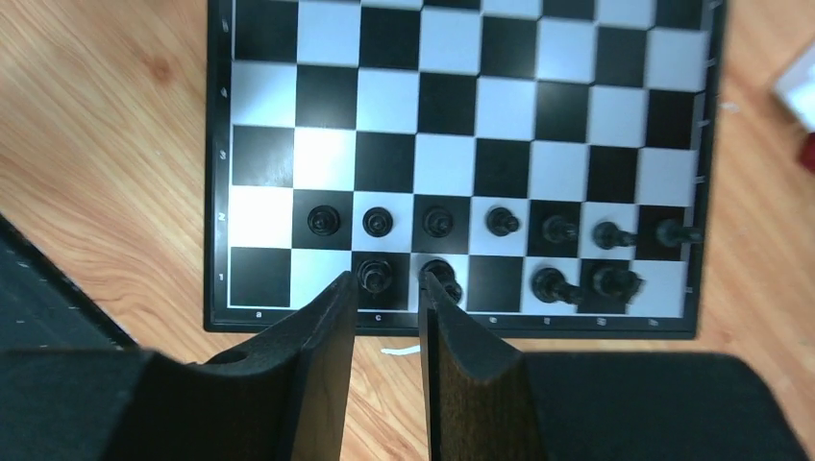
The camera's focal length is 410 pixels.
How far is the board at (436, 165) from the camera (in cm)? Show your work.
Real span ≈ 27.4 cm
Edges: (207, 162), (709, 169)
Apparent span = sqrt((709 - 207)^2 + (169 - 162)^2) = 502 px
Depth = focal length * real span / apparent span = 410 * 27.4 / 502 = 22.4 cm
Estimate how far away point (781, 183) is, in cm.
25.2
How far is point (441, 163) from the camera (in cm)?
21.9
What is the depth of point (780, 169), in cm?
25.2
